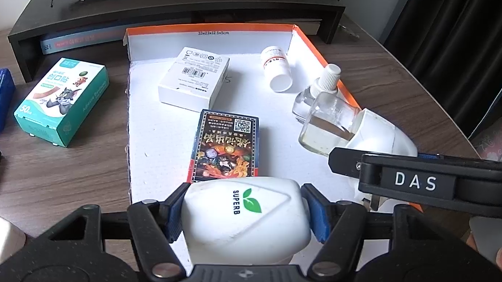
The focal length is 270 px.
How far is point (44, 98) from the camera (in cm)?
22.3
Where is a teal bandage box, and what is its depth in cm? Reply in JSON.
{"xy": [62, 100], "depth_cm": 22.6}
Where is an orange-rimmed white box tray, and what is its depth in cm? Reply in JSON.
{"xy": [213, 27], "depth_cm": 32.7}
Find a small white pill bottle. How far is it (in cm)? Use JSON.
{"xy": [276, 68], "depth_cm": 31.2}
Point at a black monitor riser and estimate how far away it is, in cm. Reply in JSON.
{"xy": [176, 6], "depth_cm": 30.0}
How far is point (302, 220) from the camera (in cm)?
11.4
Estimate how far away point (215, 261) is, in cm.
10.8
